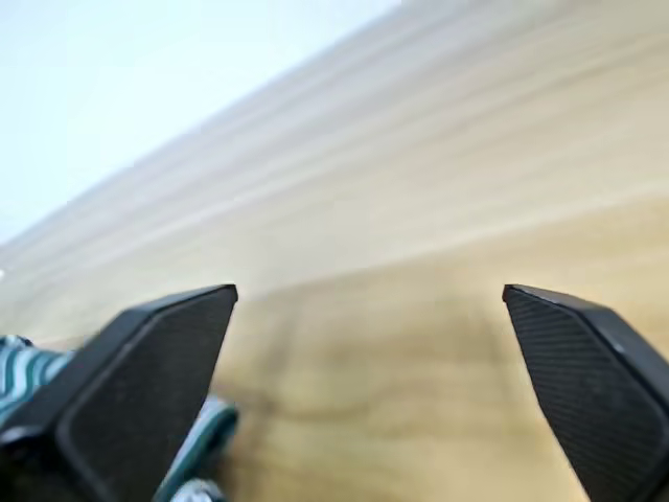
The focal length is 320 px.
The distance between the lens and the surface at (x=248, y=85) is 513mm.
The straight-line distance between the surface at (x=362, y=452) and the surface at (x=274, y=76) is 509mm.
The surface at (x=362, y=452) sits 116mm from the camera.
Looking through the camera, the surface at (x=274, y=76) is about 471mm away.
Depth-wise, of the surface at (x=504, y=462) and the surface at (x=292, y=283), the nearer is the surface at (x=504, y=462).
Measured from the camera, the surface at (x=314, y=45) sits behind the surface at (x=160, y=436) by 405mm.
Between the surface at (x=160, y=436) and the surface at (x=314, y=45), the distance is 543mm.
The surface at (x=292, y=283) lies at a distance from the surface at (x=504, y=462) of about 131mm.
